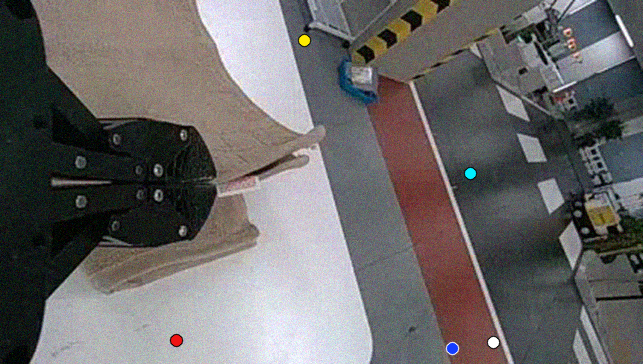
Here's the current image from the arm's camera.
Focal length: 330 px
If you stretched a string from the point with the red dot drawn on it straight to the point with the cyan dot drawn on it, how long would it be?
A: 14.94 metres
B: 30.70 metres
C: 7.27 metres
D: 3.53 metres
D: 3.53 metres
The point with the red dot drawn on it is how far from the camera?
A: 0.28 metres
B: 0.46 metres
A: 0.28 metres
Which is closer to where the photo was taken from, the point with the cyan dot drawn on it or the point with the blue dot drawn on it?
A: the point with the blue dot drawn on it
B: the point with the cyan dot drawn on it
A: the point with the blue dot drawn on it
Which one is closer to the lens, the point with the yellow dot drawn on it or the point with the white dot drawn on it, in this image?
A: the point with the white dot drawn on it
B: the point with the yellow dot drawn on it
B: the point with the yellow dot drawn on it
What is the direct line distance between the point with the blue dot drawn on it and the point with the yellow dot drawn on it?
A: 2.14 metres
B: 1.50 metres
A: 2.14 metres
